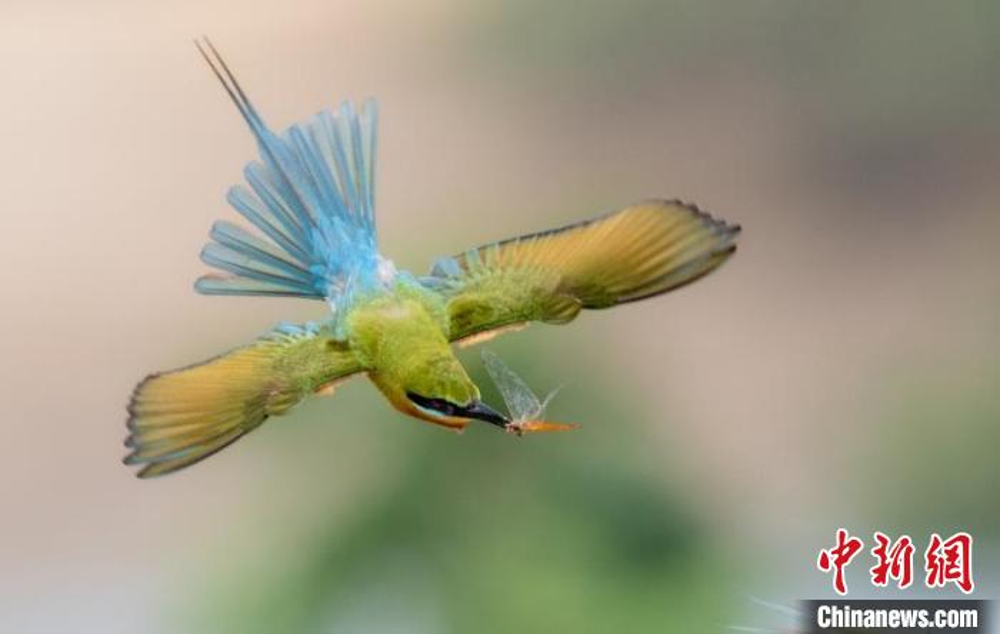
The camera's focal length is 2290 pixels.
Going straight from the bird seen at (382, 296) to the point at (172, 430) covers 13 cm.
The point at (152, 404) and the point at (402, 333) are 13 cm apart.
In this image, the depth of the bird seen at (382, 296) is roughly 117 cm.
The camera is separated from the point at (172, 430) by 111 cm.
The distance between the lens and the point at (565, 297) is 124 cm.
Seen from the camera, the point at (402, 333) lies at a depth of 114 cm.
